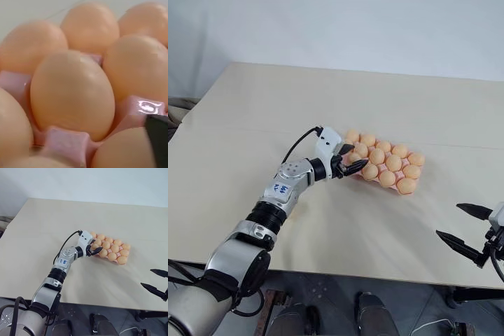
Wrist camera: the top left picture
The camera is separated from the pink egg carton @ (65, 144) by 12.4 cm.
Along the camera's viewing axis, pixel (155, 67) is 15.6 cm out.
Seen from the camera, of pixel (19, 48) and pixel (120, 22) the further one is pixel (120, 22).
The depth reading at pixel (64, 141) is 12.5 cm.
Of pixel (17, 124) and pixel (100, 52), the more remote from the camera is pixel (100, 52).
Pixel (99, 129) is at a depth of 13.6 cm.
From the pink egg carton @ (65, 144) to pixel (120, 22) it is 11.4 cm.
